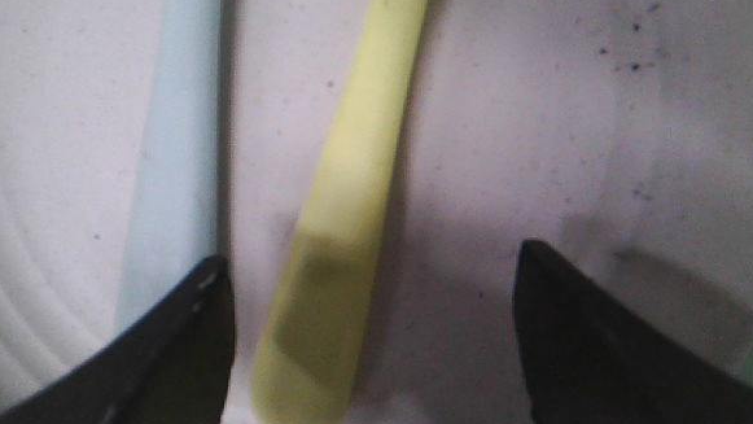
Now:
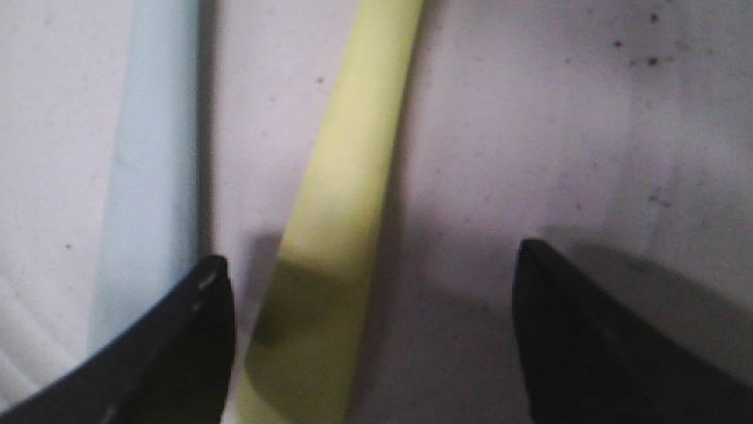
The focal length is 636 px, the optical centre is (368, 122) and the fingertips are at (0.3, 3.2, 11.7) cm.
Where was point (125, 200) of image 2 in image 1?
[150, 193]
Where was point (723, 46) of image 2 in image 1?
[699, 53]
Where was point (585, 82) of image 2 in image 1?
[573, 86]
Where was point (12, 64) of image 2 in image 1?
[47, 69]
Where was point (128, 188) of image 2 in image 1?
[154, 183]
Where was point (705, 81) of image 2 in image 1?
[683, 85]
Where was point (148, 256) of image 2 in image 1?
[171, 245]
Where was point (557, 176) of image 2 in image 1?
[548, 173]
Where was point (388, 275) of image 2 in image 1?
[392, 263]
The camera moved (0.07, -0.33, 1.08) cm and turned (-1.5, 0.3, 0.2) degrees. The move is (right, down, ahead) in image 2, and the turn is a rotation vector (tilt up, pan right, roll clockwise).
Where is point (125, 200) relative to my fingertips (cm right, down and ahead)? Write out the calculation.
Same point in image 1: (150, 193)
Lens distortion: small
Corrected for the turn = (150, 193) rotated by (1.5, -0.3, -0.2) degrees = (147, 177)
Parallax in y = 177 - 200 = -23 px
Pixels from centre = 177 - 122 = 55 px
Depth = (focal length * move down - pixels from centre * move ahead) / parallax = (636 * (-0.33) - 55 * 1.08) / (-23) = (-209.88 - 59.4) / (-23) = -269.28 / (-23) = 11.7 cm
Right of the camera = (x - centre x) * depth / focal length = (125 - 368) * 11.7 / 636 = -4.5 cm
Down from the camera = (y - centre y) * depth / focal length = (200 - 122) * 11.7 / 636 = 1.4 cm
From the fingertips = (right, down, depth) - fingertips = (-4.5, 1.4, 11.7) - (0.3, 3.2, 11.7) = (-4.8, -1.8, 0.0) cm
Between the fingers? maybe
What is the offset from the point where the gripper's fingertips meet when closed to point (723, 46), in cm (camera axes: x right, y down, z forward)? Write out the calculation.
Same point in image 1: (699, 53)
Lens distortion: small
Corrected for the turn = (699, 53) rotated by (1.5, -0.3, -0.2) degrees = (696, 35)
Parallax in x = 696 - 723 = -27 px
Pixels from centre = 696 - 368 = 328 px
Depth = (focal length * move right - pixels from centre * move ahead) / parallax = (636 * 0.07 - 328 * 1.08) / (-27) = (44.52 - 354.24) / (-27) = -309.72 / (-27) = 11.5 cm
Right of the camera = (x - centre x) * depth / focal length = (723 - 368) * 11.5 / 636 = 6.4 cm
Down from the camera = (y - centre y) * depth / focal length = (46 - 122) * 11.5 / 636 = -1.4 cm
From the fingertips = (right, down, depth) - fingertips = (6.4, -1.4, 11.5) - (0.3, 3.2, 11.7) = (6.1, -4.6, -0.2) cm
Between the fingers? no
